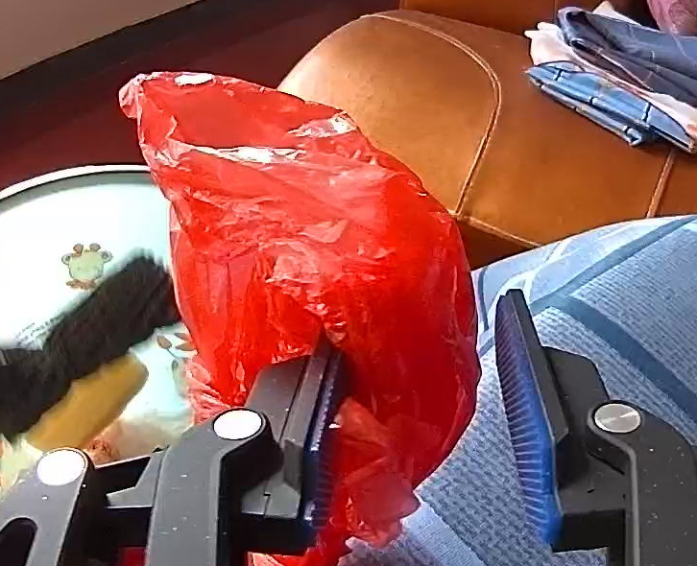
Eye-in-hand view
(1) Tell me the distance between the camera and the surface at (341,359). Roughly is fine.
Solution: Approx. 4 in.
(2) Could you work out the distance between the crumpled red plastic bag at pixel (313,265) and the orange leather sofa at pixel (523,110)? Roughly is fine.
Solution: Approx. 32 in.
(3) Quick one: depth of the crumpled red plastic bag at pixel (313,265)? Roughly is fine.
Solution: Approx. 4 in.
